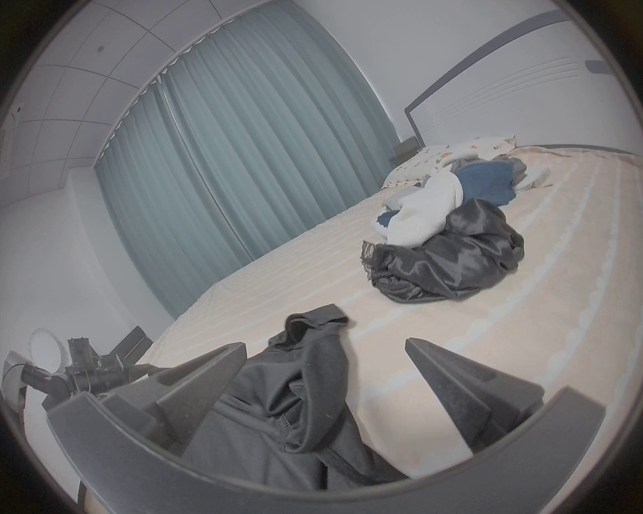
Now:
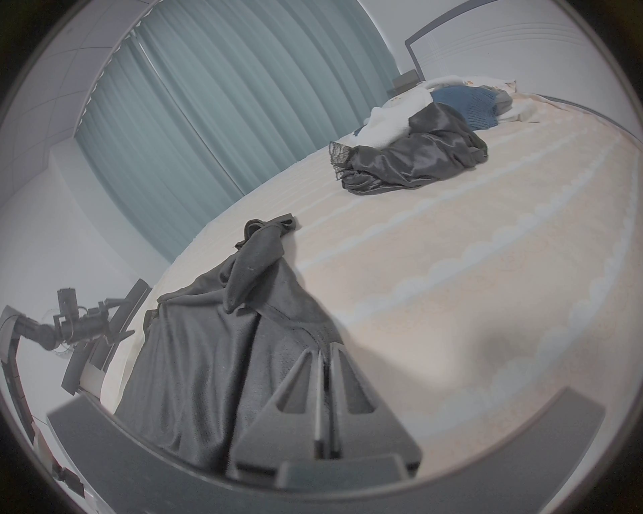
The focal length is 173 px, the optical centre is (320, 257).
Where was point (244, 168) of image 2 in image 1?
[255, 232]
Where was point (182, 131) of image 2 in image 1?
[197, 189]
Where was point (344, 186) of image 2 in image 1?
[375, 286]
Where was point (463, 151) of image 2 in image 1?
[509, 257]
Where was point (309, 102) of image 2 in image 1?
[318, 171]
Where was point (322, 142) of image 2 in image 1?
[331, 212]
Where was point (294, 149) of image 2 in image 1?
[303, 217]
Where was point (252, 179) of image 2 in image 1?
[261, 244]
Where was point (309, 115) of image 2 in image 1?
[318, 184]
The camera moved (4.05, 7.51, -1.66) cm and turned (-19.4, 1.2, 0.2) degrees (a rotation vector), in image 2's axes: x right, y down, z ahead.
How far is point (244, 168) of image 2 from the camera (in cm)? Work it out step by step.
Match in image 1: (255, 232)
Lens distortion: too large to triangulate
Depth by eye: about 137.6 cm
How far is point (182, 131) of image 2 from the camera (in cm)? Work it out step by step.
Match in image 1: (197, 189)
Lens distortion: too large to triangulate
Depth by eye: about 107.6 cm
